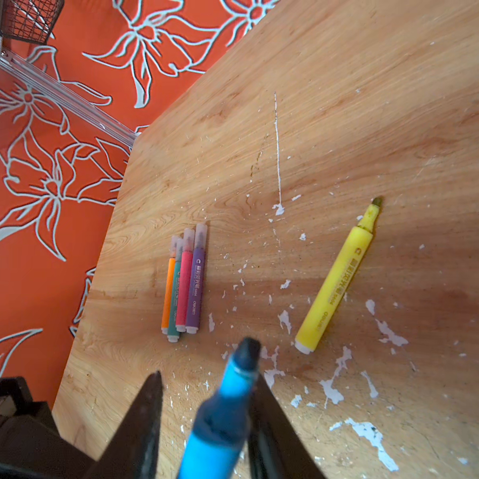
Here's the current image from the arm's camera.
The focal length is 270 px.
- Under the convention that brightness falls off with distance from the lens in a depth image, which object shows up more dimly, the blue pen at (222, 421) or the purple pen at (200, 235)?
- the purple pen
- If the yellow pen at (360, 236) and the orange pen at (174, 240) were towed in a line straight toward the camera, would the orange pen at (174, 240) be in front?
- no
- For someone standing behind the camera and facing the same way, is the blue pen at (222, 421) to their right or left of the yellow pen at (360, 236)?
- left
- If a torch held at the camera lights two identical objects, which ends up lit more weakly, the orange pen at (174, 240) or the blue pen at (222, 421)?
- the orange pen
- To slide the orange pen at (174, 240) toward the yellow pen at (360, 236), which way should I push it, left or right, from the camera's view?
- right
